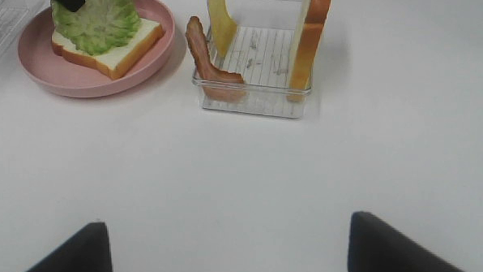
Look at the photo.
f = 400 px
jaw tip to the bread near column 114, row 62 distance:
0.43 meters
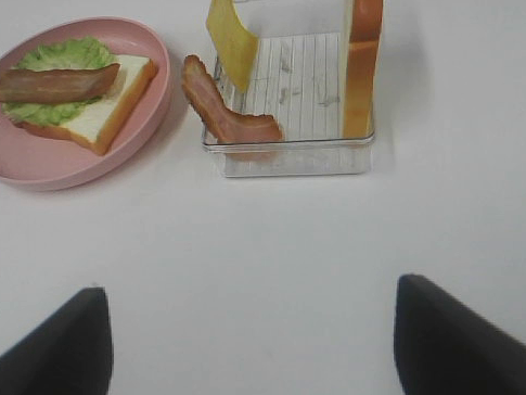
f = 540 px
jaw tip to the bread near column 360, row 32 distance:
0.29 meters
